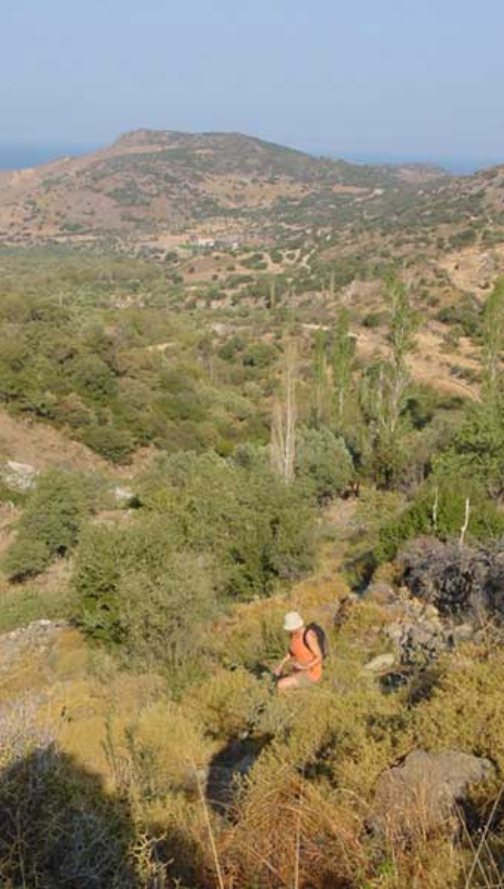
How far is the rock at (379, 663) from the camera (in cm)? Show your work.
Opposite edges: (363, 668), (395, 660)
Physical size ≈ 33.1 cm
Size in pixels = sqrt((395 - 363)^2 + (668 - 660)^2) = 33 px
Focal length ≈ 710 px
Distance = focal length * physical size / size in pixels = 710 * 33.1 / 33 = 712.2 cm
